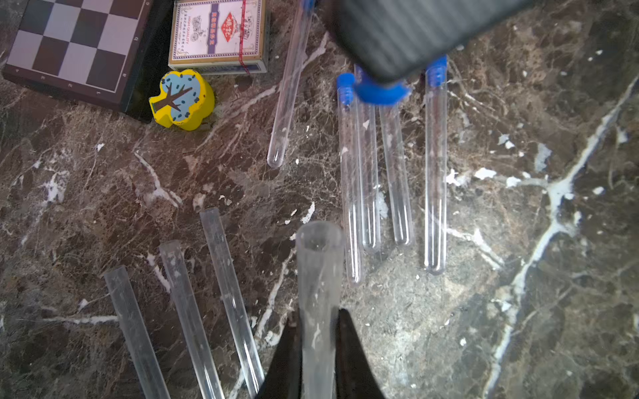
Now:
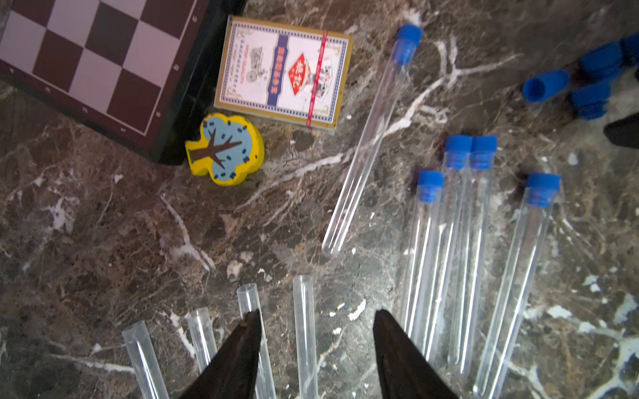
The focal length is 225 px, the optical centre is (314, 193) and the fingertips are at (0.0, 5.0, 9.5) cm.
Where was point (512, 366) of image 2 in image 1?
[457, 234]
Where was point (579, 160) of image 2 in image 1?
[465, 45]
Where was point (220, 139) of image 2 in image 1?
[175, 89]
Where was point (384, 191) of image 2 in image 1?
[314, 106]
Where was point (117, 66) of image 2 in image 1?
[93, 48]
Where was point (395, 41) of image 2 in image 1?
out of view
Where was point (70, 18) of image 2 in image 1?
[60, 24]
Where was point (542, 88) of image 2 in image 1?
out of view
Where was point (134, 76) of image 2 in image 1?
[106, 52]
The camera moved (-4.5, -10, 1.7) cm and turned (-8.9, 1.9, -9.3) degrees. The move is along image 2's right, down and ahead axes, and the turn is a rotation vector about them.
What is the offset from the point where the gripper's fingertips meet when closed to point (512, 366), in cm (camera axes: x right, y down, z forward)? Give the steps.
Match in image 1: (457, 234)
Lens distortion: small
Corrected for the turn = (457, 234) rotated by (8.9, -1.9, 9.3) degrees = (438, 219)
Disparity in y = 219 - 366 = -147 px
Pixels from centre = 219 - 193 = 26 px
Depth = (focal length * move down - pixels from centre * move ahead) / disparity = (225 * (-10) - 26 * 1.7) / (-147) = (-2250 - 44.2) / (-147) = -2294.2 / (-147) = 15.6 cm
Right of the camera ≈ 13.8 cm
Down from the camera ≈ 11.3 cm
From the fingertips = (right, down, depth) - fingertips = (13.8, 11.3, 15.6) - (0.0, 5.0, 9.5) = (13.8, 6.3, 6.1) cm
Between the fingers? no
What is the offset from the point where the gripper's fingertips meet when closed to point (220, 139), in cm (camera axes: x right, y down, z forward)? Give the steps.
Match in image 1: (175, 89)
Lens distortion: small
Corrected for the turn = (175, 89) rotated by (8.9, -1.9, 9.3) degrees = (174, 15)
Disparity in y = 15 - 139 = -124 px
Pixels from centre = 15 - 193 = -178 px
Depth = (focal length * move down - pixels from centre * move ahead) / disparity = (225 * (-10) - (-178) * 1.7) / (-124) = (-2250 - (-302.6)) / (-124) = -1947.4 / (-124) = 15.7 cm
Right of the camera ≈ -6.6 cm
Down from the camera ≈ -3.6 cm
From the fingertips = (right, down, depth) - fingertips = (-6.6, -3.6, 15.7) - (0.0, 5.0, 9.5) = (-6.6, -8.6, 6.2) cm
Between the fingers? no
